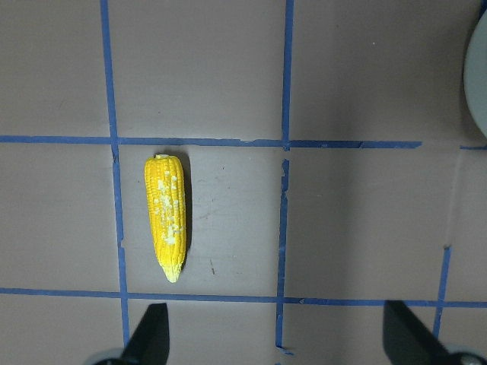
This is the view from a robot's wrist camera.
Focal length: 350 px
Compared with the jaws, is the corn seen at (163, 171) on the left or the right?
Left
After going 40 centimeters forward, am I still short of the corn? Yes or no?
No
